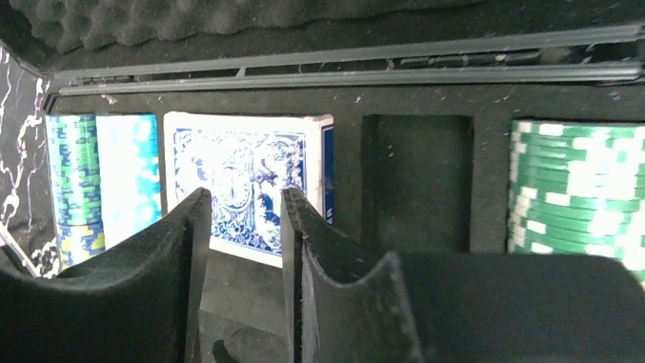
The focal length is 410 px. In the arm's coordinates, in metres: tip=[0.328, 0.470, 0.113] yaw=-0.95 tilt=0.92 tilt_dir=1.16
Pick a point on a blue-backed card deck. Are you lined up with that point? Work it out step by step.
Blue-backed card deck: pixel (245, 156)
Where the gripper would land, going straight down: (286, 181)
Offset right in the picture ≈ -0.021 m
Offset up in the picture ≈ 0.009 m
Picture right, in the arm's axes = (cos(yaw), sin(yaw)) = (cos(-0.95), sin(-0.95)) = (0.582, -0.813)
Picture up, in the arm's axes = (-sin(yaw), cos(yaw)) = (0.813, 0.582)
Move = offset right × picture right + offset up × picture up = -0.021 × (0.582, -0.813) + 0.009 × (0.813, 0.582) = (-0.005, 0.022) m
Goal = tip + move = (0.328, 0.470) + (-0.005, 0.022) = (0.323, 0.492) m
Length of the move = √((-0.005)² + 0.022²) = 0.023 m
Lined up (within 0.02 m)? 0.023 ≥ 0.02, so no
